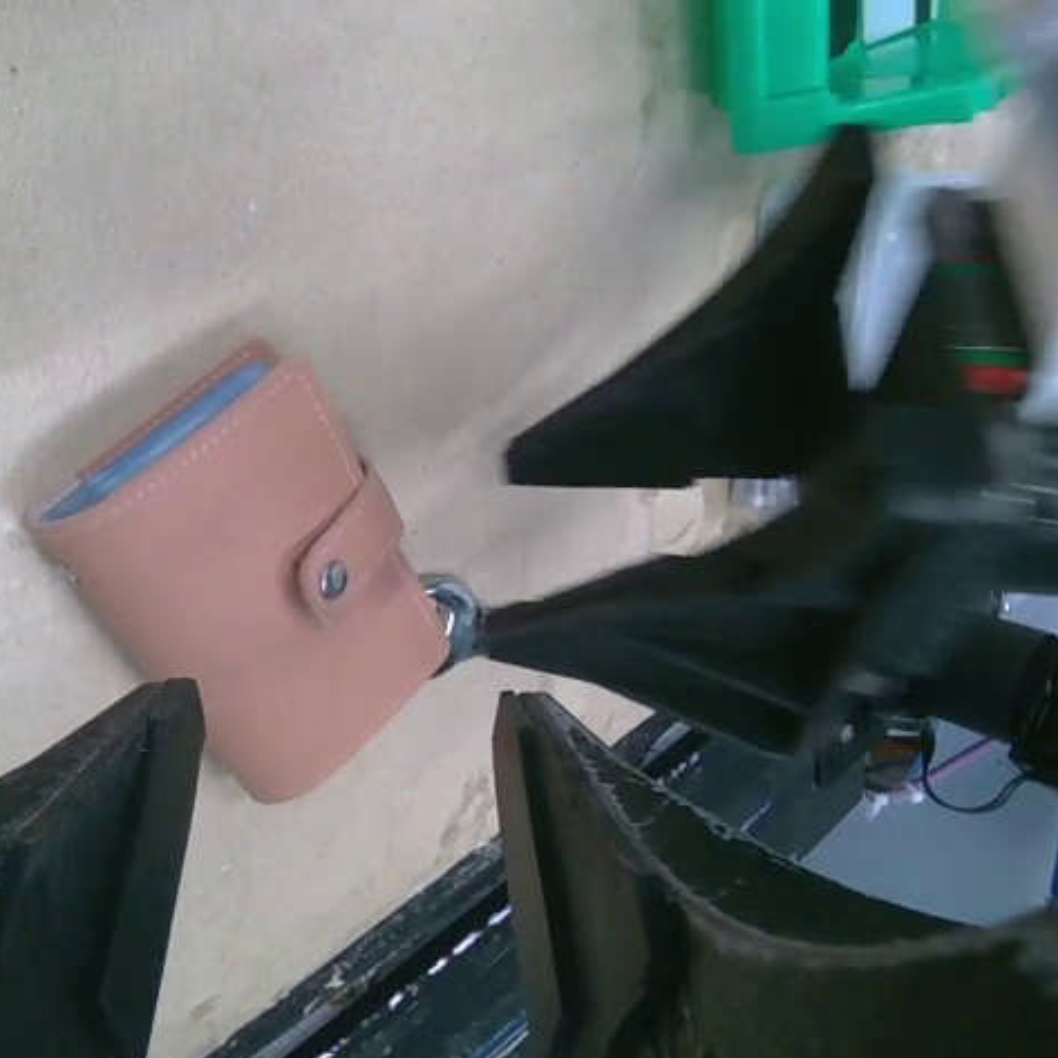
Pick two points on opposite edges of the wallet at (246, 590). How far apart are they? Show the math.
True size ≈ 7.7 cm
Edge pixels: (144, 672), (382, 482)
Size in pixels = √((382 − 144)² + (672 − 482)²) = 305 px
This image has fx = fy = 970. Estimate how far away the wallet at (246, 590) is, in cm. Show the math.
Depth = focal length × true size ÷ size in pixels = 970 × 7.7 ÷ 305 = 24.5 cm
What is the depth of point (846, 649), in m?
0.20
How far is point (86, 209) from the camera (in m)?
0.21
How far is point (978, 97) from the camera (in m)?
0.28
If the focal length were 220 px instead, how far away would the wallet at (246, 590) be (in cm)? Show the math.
Depth = focal length × true size ÷ size in pixels = 220 × 7.7 ÷ 305 = 5.6 cm
